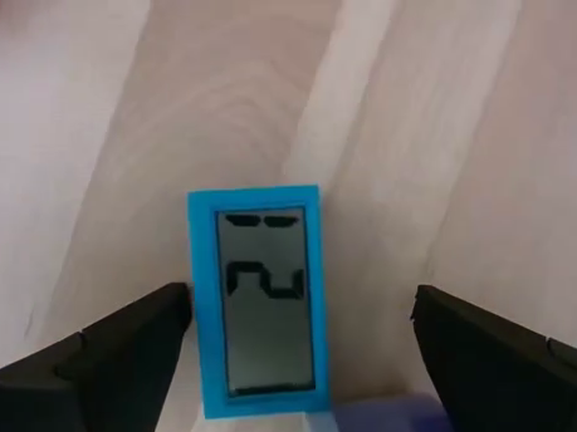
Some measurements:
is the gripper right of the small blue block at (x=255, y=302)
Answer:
Yes.
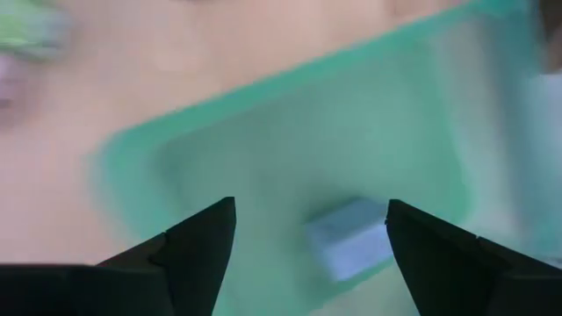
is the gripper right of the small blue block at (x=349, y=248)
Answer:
No.
